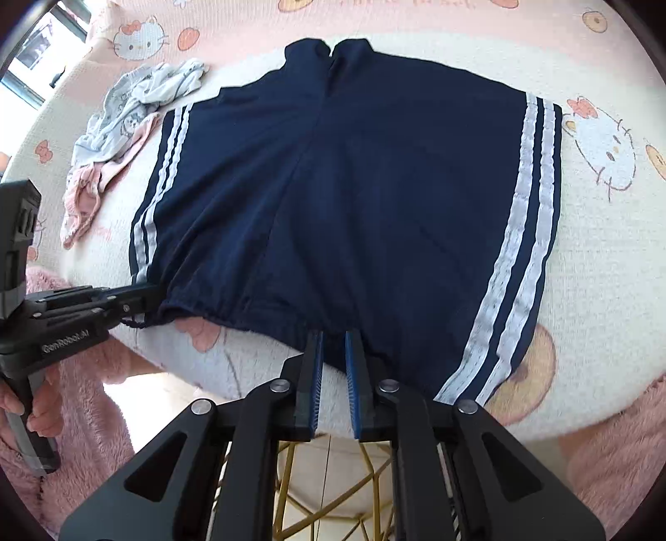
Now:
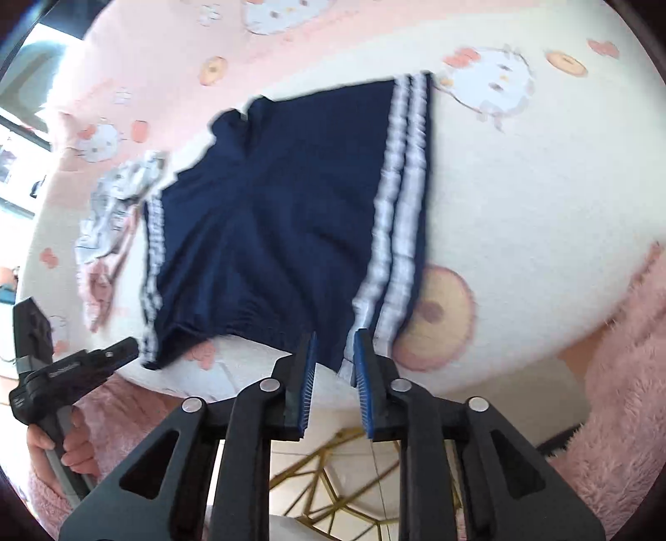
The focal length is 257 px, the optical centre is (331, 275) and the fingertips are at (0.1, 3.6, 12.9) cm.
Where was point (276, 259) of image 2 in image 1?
[349, 240]
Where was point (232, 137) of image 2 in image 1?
[314, 66]
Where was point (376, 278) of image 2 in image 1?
[488, 319]
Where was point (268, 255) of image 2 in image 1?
[339, 229]
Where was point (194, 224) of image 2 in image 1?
[233, 154]
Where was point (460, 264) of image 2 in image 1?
[556, 329]
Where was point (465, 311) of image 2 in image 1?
[544, 379]
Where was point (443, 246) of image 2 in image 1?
[547, 303]
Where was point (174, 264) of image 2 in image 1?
[189, 196]
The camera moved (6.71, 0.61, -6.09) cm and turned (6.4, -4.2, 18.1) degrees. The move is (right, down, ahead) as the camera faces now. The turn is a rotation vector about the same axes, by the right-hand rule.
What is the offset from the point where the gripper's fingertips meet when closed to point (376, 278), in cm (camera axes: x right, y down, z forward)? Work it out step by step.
Match in image 1: (488, 319)
Lens distortion: too large to triangulate
Depth by eye: about 18.0 cm
Right of the camera = (x - centre x) * depth / focal length = (376 - 331) * 18.0 / 257 = 3.2 cm
Down from the camera = (y - centre y) * depth / focal length = (278 - 275) * 18.0 / 257 = 0.2 cm
Offset = (right, down, depth) - fingertips = (3.2, 0.2, 18.0) - (0.1, 3.6, 12.9) = (3.1, -3.4, 5.1) cm
Would closing now pinch that exact spot? no
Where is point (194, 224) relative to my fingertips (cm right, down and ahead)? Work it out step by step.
Match in image 1: (233, 154)
Lens distortion: too large to triangulate
Depth by eye: about 27.1 cm
Right of the camera: about -16.3 cm
Down from the camera: about -6.0 cm
Offset = (right, down, depth) - fingertips = (-16.3, -6.0, 27.1) - (0.1, 3.6, 12.9) = (-16.4, -9.6, 14.2) cm
Would closing now pinch that exact spot? no
